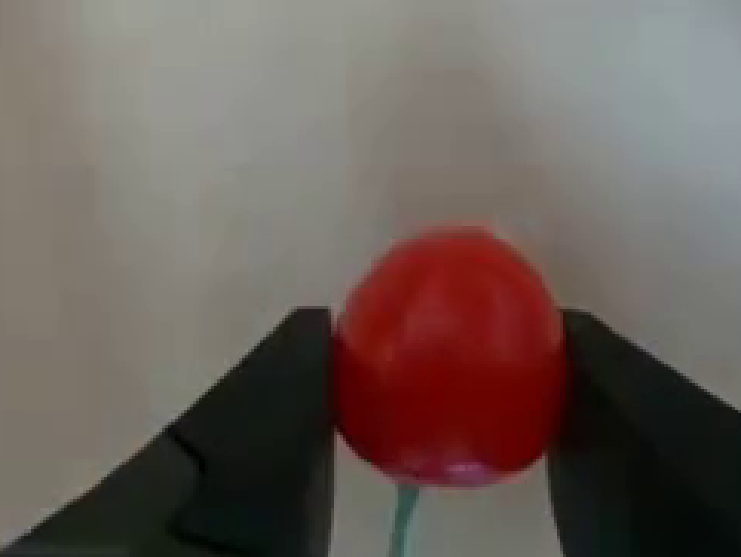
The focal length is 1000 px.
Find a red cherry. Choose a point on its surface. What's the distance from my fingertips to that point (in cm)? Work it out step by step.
Where the fingertips would meet: at (449, 347), depth ≈ 10.9 cm
Red cherry: at (451, 371), depth ≈ 8.9 cm
Forward = object depth − fingertip depth = 8.9 − 10.9 = -2.0 cm
Right of the fingertips ≈ -0.2 cm
Down from the fingertips ≈ -0.1 cm
Straight-line distance = √(forward² + right² + down²) = √((-2.0)² + (-0.2)² + (-0.1)²) = 2.0 cm
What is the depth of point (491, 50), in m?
0.12
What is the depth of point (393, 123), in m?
0.12
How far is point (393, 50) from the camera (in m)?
0.12
